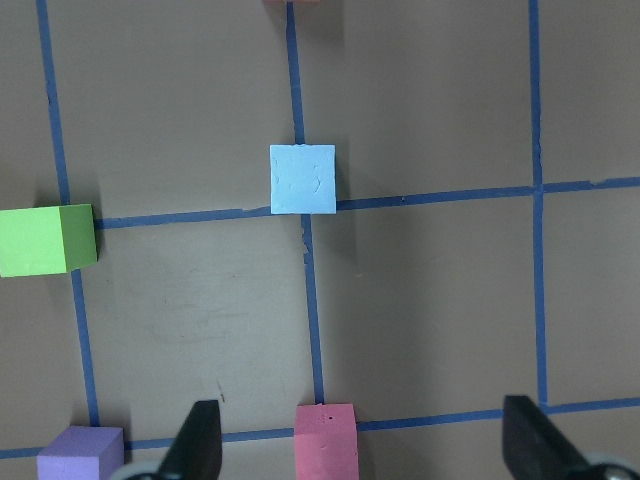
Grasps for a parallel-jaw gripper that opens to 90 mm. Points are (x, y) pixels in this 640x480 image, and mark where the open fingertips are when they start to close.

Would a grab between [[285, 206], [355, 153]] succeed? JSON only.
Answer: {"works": false, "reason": "finger_hits_object"}

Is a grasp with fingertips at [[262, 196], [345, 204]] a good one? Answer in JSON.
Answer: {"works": true}

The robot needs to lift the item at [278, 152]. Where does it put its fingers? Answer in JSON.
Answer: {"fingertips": [[262, 180], [344, 179]]}

